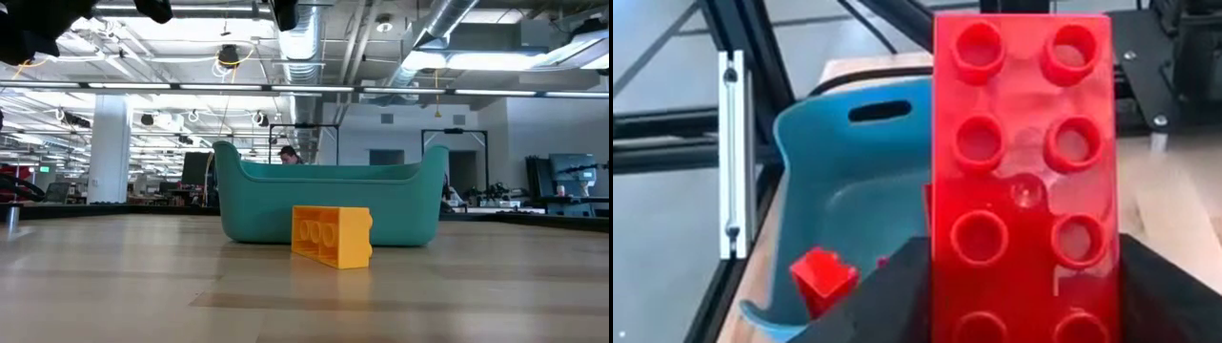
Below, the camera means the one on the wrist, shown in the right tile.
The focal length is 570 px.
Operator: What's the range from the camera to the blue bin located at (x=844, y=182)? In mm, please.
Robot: 438 millimeters.
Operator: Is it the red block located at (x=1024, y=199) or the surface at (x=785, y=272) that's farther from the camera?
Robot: The surface at (x=785, y=272).
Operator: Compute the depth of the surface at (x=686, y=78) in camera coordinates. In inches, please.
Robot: 100.5 inches.
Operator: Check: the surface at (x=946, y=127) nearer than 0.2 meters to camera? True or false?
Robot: True.
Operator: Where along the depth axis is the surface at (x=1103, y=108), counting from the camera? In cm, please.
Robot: 9.7 centimeters.
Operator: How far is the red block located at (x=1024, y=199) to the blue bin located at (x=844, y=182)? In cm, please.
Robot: 35.0 centimeters.
